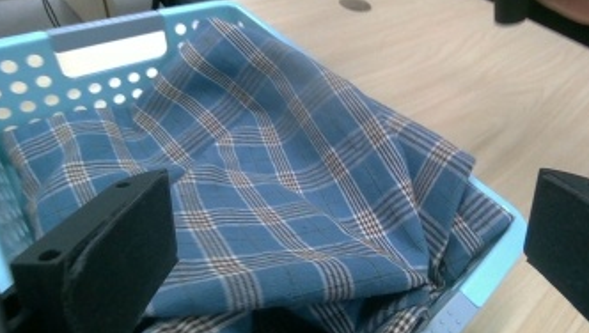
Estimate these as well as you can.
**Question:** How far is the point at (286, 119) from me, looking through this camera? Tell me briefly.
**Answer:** The camera is 256 millimeters from the point at (286, 119).

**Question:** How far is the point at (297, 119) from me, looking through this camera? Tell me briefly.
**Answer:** The camera is 249 millimeters from the point at (297, 119).

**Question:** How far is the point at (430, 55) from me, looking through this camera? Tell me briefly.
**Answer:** The camera is 483 millimeters from the point at (430, 55).

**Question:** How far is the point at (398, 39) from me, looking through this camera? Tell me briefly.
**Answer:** The camera is 503 millimeters from the point at (398, 39).

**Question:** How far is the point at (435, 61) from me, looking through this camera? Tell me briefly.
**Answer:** The camera is 475 millimeters from the point at (435, 61).

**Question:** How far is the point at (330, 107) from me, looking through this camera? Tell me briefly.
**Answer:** The camera is 233 millimeters from the point at (330, 107).

